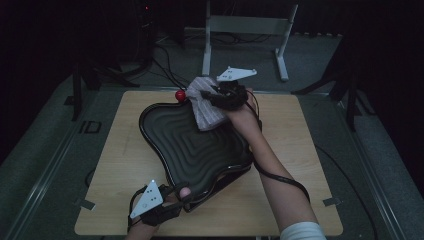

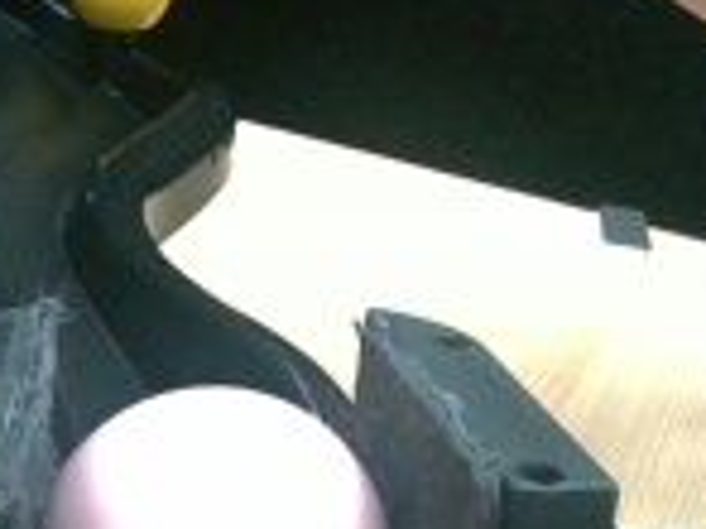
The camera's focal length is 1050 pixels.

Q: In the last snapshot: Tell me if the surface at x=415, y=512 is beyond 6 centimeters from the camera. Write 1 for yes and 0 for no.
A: 1
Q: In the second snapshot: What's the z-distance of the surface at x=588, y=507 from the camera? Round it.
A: ~8 centimeters
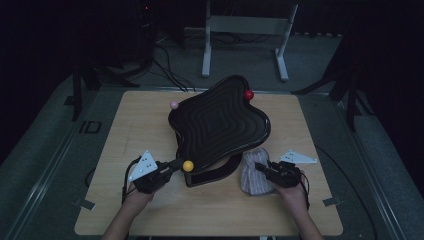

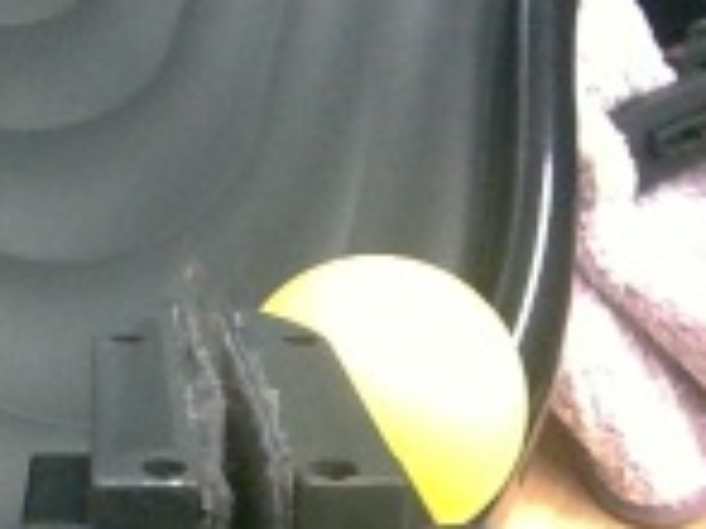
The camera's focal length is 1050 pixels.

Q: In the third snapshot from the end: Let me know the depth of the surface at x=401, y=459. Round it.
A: ~10 centimeters
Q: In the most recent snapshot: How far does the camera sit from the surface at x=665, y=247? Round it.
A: ~31 centimeters
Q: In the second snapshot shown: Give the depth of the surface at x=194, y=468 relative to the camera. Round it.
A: ~9 centimeters
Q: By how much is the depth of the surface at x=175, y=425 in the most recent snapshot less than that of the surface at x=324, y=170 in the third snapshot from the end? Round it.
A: 47 centimeters
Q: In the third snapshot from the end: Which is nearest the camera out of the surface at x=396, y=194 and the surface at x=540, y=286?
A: The surface at x=540, y=286
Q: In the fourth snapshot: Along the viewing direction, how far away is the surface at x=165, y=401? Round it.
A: ~9 centimeters
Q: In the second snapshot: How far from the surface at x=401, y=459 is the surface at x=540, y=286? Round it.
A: ~38 centimeters
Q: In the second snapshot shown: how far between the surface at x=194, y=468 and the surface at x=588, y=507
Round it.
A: ~3 centimeters
